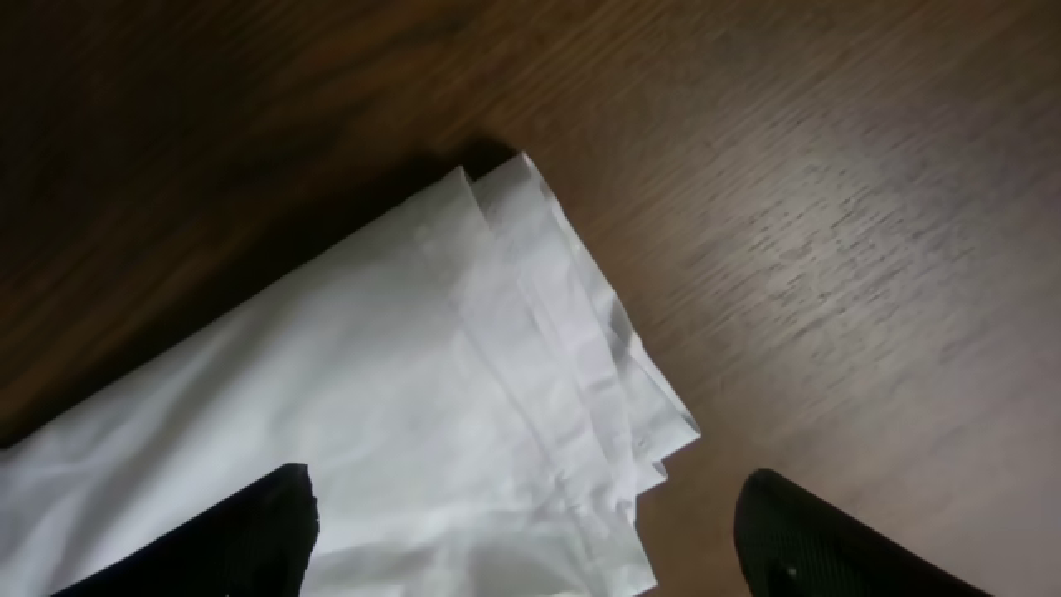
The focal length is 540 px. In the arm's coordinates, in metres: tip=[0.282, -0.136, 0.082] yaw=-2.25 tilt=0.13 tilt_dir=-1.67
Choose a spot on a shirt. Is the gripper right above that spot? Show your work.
Shirt: at (496, 382)
Going straight down, the gripper lands at: (501, 329)
Error right in the picture ≈ -0.002 m
Error up in the picture ≈ -0.018 m
Picture right, in the arm's axes = (cos(yaw), sin(yaw)) = (cos(-2.25), sin(-2.25)) = (-0.628, -0.778)
Picture up, in the arm's axes = (-sin(yaw), cos(yaw)) = (0.778, -0.628)
Move = error right × picture right + error up × picture up = -0.002 × (-0.628, -0.778) + (-0.018) × (0.778, -0.628) = (-0.013, 0.013) m
New position = tip + move = (0.282, -0.136) + (-0.013, 0.013) = (0.269, -0.123) m
Distance to move = √((-0.013)² + 0.013²) = 0.018 m
Lined up (within 0.02 m)? 0.018 < 0.02, so yes
